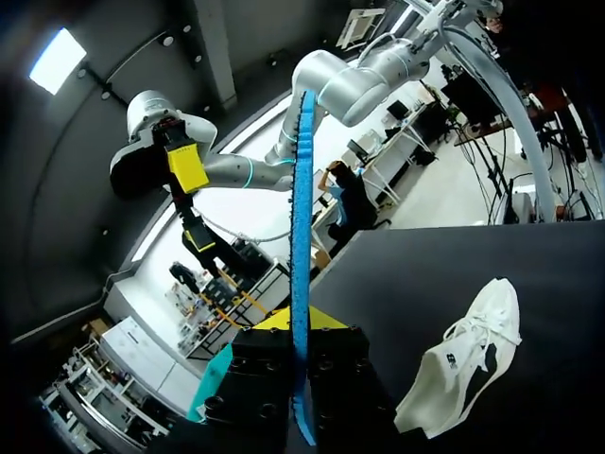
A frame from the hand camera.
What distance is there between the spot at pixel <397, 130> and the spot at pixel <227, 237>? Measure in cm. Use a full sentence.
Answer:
A string stretched from the spot at pixel <397, 130> to the spot at pixel <227, 237> would measure 362cm.
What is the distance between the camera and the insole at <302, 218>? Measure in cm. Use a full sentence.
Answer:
Measured from the camera, the insole at <302, 218> is 6cm away.
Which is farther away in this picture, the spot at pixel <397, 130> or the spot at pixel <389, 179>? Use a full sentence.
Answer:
Seen from the camera, of the spot at pixel <397, 130> and the spot at pixel <389, 179> the further one is the spot at pixel <389, 179>.
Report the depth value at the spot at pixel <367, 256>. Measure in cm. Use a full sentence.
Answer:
From the look of it, the spot at pixel <367, 256> is 77cm from the camera.
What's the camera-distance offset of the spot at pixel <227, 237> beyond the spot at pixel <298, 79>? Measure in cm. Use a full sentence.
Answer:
How much farther the spot at pixel <227, 237> is than the spot at pixel <298, 79> from the camera: 276cm.
